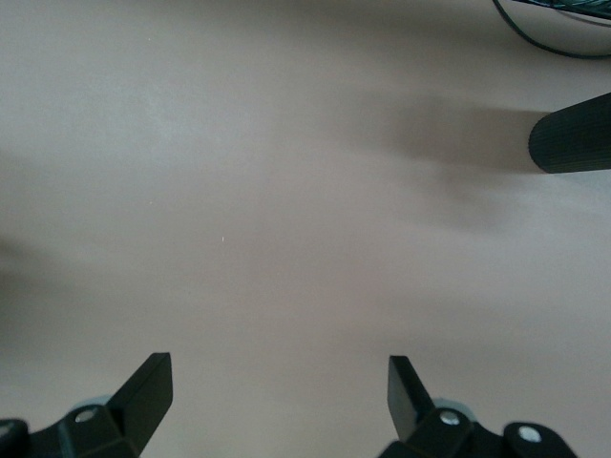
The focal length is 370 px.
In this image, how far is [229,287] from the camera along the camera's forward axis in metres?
0.611

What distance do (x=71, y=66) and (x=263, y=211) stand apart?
0.382m

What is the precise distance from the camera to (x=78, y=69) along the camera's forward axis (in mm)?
580

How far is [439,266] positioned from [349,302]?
0.158 m

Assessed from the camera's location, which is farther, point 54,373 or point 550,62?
point 54,373

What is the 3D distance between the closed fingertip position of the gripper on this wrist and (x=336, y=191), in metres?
0.449

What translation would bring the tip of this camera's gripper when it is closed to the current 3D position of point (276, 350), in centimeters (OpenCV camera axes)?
(-4.2, 14.2, 45.6)

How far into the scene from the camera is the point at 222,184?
59.4 centimetres

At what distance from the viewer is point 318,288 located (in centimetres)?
60.8

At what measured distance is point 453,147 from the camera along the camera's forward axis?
1.907ft

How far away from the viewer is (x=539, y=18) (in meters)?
0.559

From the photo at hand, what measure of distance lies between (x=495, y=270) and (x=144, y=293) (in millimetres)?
580

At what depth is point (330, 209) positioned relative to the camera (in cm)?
59.5

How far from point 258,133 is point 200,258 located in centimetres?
22.3

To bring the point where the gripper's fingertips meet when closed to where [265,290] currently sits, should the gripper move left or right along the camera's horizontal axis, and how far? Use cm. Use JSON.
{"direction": "left", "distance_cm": 5.9}

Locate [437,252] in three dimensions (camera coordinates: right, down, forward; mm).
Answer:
(210, 36, 598)

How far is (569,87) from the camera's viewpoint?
0.569m

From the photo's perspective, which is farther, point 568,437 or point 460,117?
point 568,437

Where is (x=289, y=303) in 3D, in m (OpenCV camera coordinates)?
(-0.030, 0.121, 0.611)

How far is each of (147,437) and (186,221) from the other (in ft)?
1.654

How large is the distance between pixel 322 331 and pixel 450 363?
222 mm

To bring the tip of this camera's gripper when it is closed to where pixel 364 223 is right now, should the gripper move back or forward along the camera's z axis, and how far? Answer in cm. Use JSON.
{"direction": "forward", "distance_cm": 43.2}

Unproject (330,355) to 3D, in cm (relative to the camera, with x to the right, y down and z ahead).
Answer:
(3.8, 21.0, 61.9)

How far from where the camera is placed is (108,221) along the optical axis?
1.980ft
